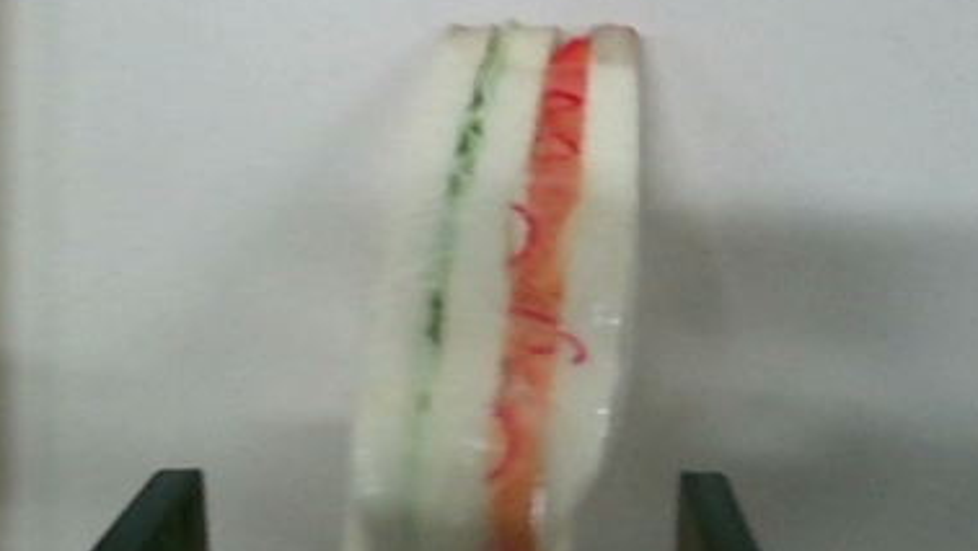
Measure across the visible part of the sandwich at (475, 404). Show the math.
Real size ≈ 4.6 cm
Endpoints: (360, 388), (611, 424)
Size in the image = √((611 - 360)² + (424 - 388)²) = 254 px
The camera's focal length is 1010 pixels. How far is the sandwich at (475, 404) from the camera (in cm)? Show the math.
Distance = focal length × real size / size in the image = 1010 × 4.6 / 254 = 18.3 cm
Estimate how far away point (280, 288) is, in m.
0.257
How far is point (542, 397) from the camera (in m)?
0.179
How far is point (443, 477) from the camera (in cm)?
17.0
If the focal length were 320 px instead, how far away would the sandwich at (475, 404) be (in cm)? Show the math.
Distance = focal length × real size / size in the image = 320 × 4.6 / 254 = 5.8 cm
